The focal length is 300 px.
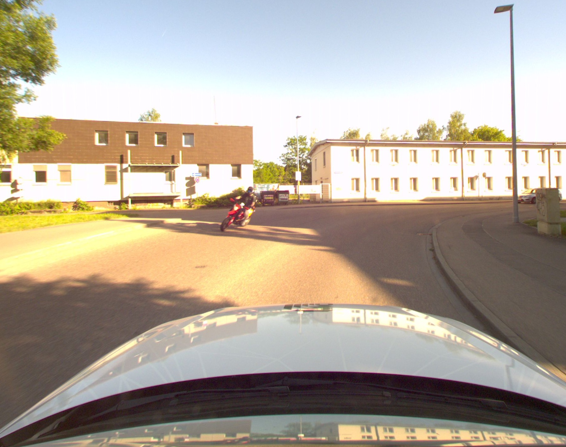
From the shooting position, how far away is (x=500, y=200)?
32.4 metres

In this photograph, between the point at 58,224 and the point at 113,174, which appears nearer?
the point at 58,224

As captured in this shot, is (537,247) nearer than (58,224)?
Yes

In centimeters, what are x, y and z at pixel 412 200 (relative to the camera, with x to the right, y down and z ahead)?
(1416, -245, 3152)

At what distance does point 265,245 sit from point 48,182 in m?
25.7

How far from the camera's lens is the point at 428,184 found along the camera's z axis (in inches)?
1243

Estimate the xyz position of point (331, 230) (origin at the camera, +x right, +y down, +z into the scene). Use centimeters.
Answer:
(188, 25, 1149)

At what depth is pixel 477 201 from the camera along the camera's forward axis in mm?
32225

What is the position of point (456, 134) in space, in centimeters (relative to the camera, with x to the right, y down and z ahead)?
(4020, -2007, 6463)

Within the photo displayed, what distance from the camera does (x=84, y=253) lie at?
300 inches

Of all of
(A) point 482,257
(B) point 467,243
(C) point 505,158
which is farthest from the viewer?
(C) point 505,158

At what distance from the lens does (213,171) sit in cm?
2815

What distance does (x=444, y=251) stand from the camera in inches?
278

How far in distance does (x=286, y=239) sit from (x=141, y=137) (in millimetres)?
22602

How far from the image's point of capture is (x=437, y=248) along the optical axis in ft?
24.7

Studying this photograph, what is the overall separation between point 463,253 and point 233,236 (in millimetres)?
6631

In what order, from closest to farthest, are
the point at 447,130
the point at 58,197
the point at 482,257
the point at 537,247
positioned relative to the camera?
the point at 482,257 < the point at 537,247 < the point at 58,197 < the point at 447,130

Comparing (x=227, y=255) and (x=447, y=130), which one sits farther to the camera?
(x=447, y=130)

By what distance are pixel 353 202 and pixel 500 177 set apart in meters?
17.7

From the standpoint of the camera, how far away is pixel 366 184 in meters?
30.9

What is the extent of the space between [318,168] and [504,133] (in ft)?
180

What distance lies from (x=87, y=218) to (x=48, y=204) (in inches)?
549

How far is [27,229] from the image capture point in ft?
38.7
